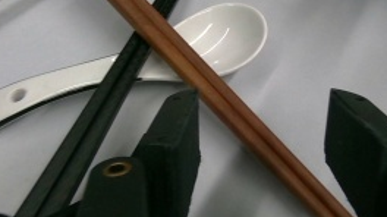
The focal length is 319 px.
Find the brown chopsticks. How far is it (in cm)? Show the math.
Position in the image: (219, 90)
Edges: (214, 113), (235, 93)
Apparent span = sqrt((235 - 214)**2 + (113 - 93)**2) = 29 px
Physical span ~ 1.2 cm
Depth = focal length * physical span / apparent span = 319 * 1.2 / 29 = 13.2 cm
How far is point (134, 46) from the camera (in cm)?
14.6
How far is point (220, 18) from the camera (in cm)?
16.9
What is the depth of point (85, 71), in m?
0.139
